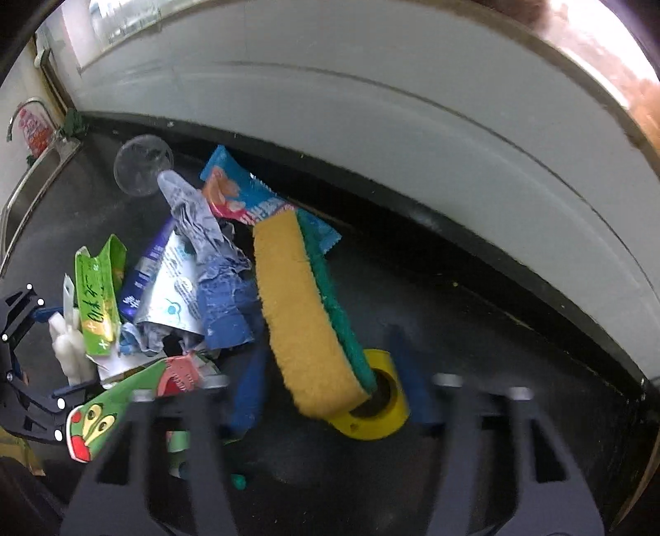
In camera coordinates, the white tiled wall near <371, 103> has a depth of 0.117 m.
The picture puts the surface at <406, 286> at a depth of 0.179 m.
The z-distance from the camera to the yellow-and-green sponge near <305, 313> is 0.092 m.
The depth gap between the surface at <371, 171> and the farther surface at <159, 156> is 0.035 m.
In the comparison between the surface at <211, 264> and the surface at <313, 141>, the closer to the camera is the surface at <211, 264>.
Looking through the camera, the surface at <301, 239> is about 0.112 m away.
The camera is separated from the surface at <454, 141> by 0.110 m.
